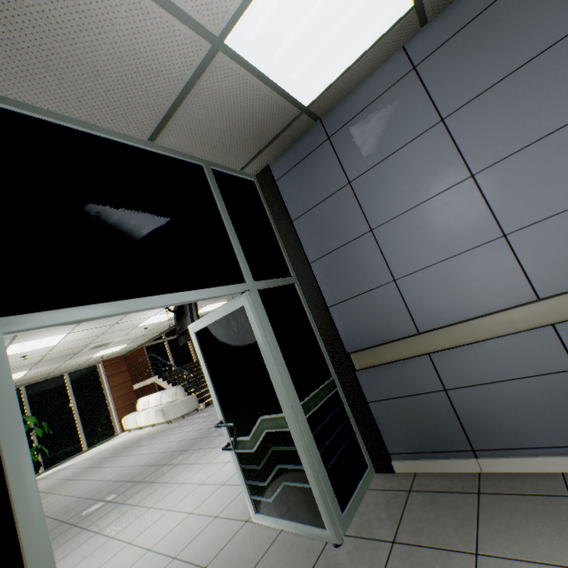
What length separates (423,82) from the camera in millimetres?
2188

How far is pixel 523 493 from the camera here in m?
1.89

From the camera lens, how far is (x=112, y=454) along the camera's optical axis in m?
8.53

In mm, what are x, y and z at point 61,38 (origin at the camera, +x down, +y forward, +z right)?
(-1206, 1396, -1092)

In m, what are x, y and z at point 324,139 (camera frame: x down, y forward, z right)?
(-1.37, 2.71, 0.38)

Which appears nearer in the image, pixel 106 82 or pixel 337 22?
pixel 106 82

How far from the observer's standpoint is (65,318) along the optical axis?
135 centimetres

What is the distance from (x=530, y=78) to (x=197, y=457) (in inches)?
255

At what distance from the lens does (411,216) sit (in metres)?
2.33

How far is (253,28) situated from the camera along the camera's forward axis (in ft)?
5.55

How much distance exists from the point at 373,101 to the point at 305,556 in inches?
142

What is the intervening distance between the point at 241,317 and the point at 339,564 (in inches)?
72.0

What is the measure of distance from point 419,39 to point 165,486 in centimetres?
622

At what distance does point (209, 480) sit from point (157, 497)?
0.86 metres

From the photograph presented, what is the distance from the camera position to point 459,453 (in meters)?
2.30

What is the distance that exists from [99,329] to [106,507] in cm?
408

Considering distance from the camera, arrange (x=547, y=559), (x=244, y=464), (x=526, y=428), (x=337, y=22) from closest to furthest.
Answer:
(x=547, y=559), (x=337, y=22), (x=526, y=428), (x=244, y=464)

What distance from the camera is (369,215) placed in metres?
2.53

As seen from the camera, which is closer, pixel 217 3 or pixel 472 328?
pixel 217 3

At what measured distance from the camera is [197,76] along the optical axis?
6.09ft

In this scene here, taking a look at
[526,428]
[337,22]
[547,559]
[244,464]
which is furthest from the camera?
[244,464]

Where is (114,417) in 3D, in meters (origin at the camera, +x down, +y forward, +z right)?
(5.89, 12.52, -7.49)

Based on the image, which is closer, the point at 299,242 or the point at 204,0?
the point at 204,0
